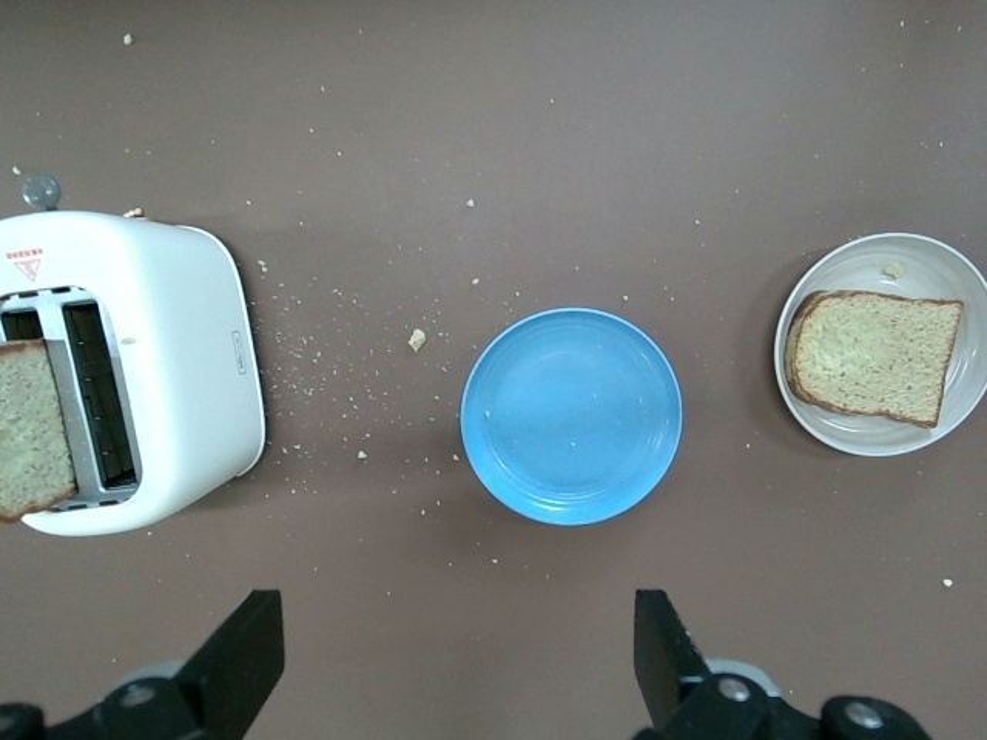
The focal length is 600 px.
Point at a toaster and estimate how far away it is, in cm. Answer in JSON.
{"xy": [134, 304], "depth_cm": 38.9}
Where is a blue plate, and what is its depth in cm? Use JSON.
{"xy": [571, 420], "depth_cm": 55.1}
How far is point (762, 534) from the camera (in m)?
0.569
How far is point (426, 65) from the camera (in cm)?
51.6
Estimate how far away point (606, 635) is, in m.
0.586
